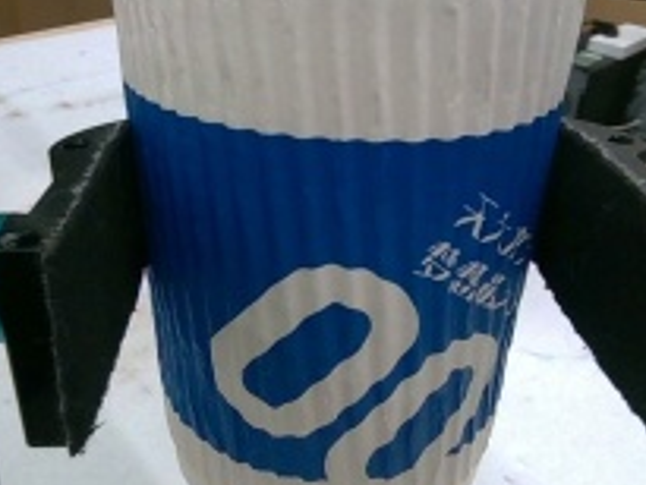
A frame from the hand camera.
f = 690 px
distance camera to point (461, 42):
7cm
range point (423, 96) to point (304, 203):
2cm
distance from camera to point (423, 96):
7cm
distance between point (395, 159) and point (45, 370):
4cm
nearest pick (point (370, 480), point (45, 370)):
Point (45, 370)
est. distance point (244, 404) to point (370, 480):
2cm
